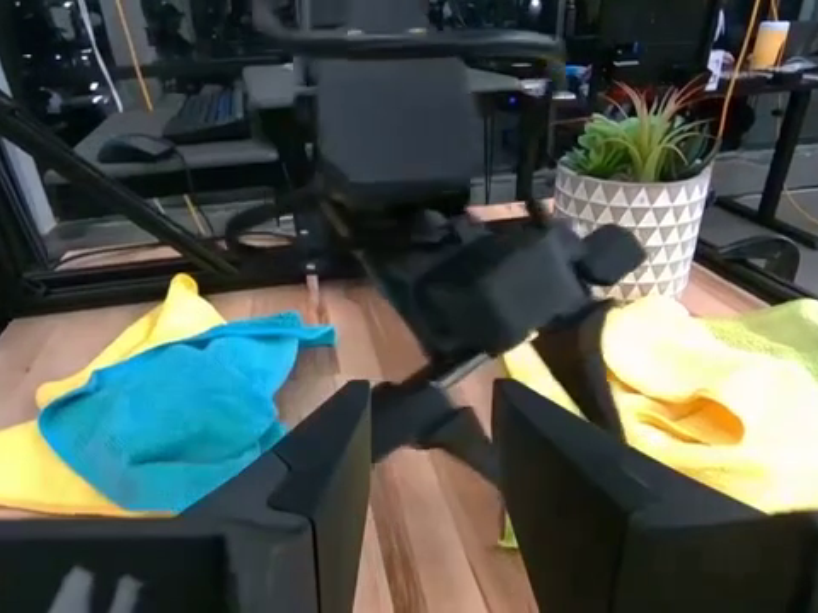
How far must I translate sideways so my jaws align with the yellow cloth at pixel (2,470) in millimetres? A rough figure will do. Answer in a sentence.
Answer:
That's 249mm to the left.
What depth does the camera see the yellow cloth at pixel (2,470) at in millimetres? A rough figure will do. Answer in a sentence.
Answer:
It's 342mm away.
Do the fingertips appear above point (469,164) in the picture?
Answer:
No.
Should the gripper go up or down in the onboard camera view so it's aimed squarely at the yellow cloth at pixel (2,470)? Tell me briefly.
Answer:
Down in the wrist-cam view.
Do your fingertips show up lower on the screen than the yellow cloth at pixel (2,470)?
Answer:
No.
